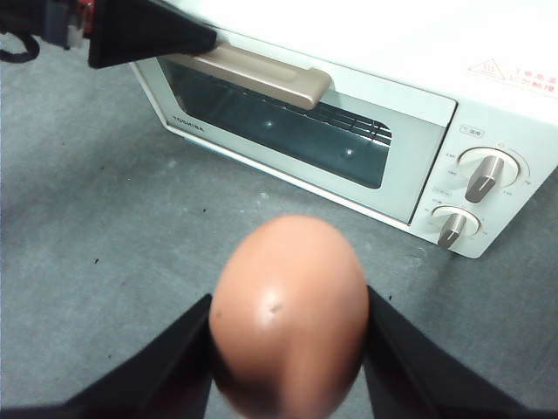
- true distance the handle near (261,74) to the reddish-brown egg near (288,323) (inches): 8.3
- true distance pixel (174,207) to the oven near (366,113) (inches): 10.0
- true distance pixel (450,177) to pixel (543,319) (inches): 7.1
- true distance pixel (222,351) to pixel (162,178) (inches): 15.8
